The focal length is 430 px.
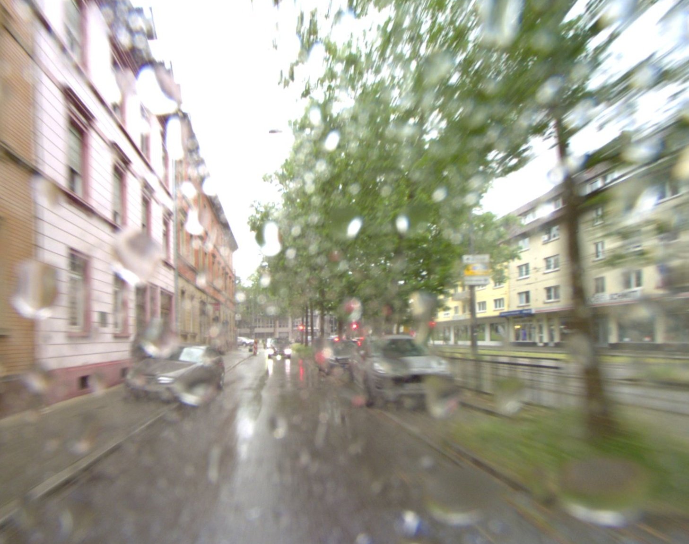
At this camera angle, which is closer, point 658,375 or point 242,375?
point 658,375

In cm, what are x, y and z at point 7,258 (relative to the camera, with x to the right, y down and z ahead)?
(-601, -28, 697)

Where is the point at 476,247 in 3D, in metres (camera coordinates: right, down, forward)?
(9.33, -1.51, 34.23)

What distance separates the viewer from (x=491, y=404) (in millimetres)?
9444

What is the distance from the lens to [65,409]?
8.05m

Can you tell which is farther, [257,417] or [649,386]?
[649,386]

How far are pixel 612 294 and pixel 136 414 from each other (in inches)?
1376

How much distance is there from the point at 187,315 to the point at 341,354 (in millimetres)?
9418

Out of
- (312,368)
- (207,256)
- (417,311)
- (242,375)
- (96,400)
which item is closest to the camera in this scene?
(96,400)

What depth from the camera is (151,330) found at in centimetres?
1531

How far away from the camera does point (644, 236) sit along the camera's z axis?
18.7 feet

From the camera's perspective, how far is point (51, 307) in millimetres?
8309

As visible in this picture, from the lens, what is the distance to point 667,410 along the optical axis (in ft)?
31.0

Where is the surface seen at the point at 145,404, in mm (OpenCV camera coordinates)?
(-4619, 3021, 9020)

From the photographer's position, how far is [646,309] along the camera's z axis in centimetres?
3269

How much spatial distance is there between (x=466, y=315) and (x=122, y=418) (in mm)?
52874

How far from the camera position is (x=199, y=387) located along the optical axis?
9679mm

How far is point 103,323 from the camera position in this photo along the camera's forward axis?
10.9 metres

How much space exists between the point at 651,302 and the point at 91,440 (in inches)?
1410

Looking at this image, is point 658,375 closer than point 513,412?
No

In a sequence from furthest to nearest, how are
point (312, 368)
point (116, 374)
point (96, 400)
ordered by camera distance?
1. point (312, 368)
2. point (116, 374)
3. point (96, 400)

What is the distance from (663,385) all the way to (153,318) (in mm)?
16765

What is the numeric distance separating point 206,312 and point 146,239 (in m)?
13.5
